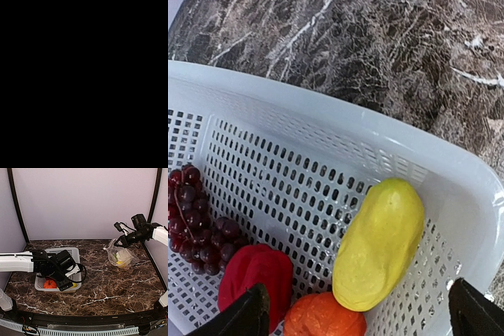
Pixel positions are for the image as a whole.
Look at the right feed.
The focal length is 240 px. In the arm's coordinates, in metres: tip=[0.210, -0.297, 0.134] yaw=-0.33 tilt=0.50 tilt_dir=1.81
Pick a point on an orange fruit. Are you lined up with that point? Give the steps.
Orange fruit: pixel (324, 317)
Spot straight below the gripper: (385, 250)
Error right in the picture ≈ -0.053 m
Error up in the picture ≈ -0.072 m
Picture right, in the arm's axes = (cos(yaw), sin(yaw)) = (cos(-0.33), sin(-0.33)) = (0.946, -0.324)
Picture up, in the arm's axes = (-sin(yaw), cos(yaw)) = (0.324, 0.946)
Move = error right × picture right + error up × picture up = -0.053 × (0.946, -0.324) + (-0.072) × (0.324, 0.946) = (-0.073, -0.051) m
Target = tip + move = (0.210, -0.297) + (-0.073, -0.051) = (0.137, -0.348) m
Length of the move = √((-0.073)² + (-0.051)²) = 0.089 m
Lined up (within 0.02 m)? 0.089 ≥ 0.02, so no
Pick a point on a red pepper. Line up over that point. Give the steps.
Red pepper: pixel (259, 268)
Spot straight below the gripper: (385, 250)
Error right in the picture ≈ -0.113 m
Error up in the picture ≈ -0.034 m
Picture right, in the arm's axes = (cos(yaw), sin(yaw)) = (cos(-0.33), sin(-0.33)) = (0.946, -0.324)
Picture up, in the arm's axes = (-sin(yaw), cos(yaw)) = (0.324, 0.946)
Move = error right × picture right + error up × picture up = -0.113 × (0.946, -0.324) + (-0.034) × (0.324, 0.946) = (-0.118, 0.004) m
Target = tip + move = (0.210, -0.297) + (-0.118, 0.004) = (0.092, -0.293) m
Length of the move = √((-0.118)² + 0.004²) = 0.118 m
Lined up already (within 0.02 m)? 0.118 ≥ 0.02, so no
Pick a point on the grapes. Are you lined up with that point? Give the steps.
Grapes: pixel (196, 221)
Spot straight below the gripper: (385, 250)
Error right in the picture ≈ -0.211 m
Error up in the picture ≈ -0.001 m
Picture right, in the arm's axes = (cos(yaw), sin(yaw)) = (cos(-0.33), sin(-0.33)) = (0.946, -0.324)
Picture up, in the arm's axes = (-sin(yaw), cos(yaw)) = (0.324, 0.946)
Move = error right × picture right + error up × picture up = -0.211 × (0.946, -0.324) + (-0.001) × (0.324, 0.946) = (-0.200, 0.067) m
Target = tip + move = (0.210, -0.297) + (-0.200, 0.067) = (0.010, -0.230) m
Length of the move = √((-0.200)² + 0.067²) = 0.211 m
Lined up (within 0.02 m)? 0.211 ≥ 0.02, so no
